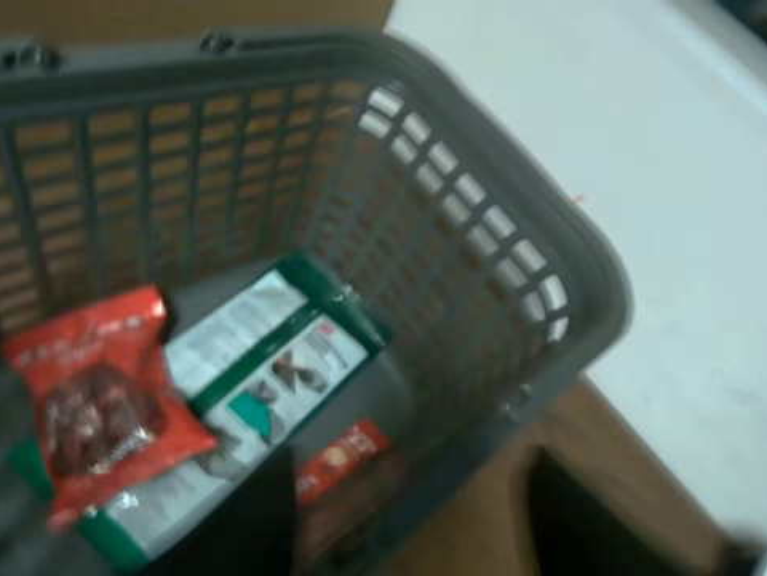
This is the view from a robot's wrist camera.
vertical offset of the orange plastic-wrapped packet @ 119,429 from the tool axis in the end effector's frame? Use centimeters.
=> down 17.9
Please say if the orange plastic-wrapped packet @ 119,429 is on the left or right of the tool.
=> left
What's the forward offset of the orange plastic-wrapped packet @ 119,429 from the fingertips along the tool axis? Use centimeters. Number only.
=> 21.3
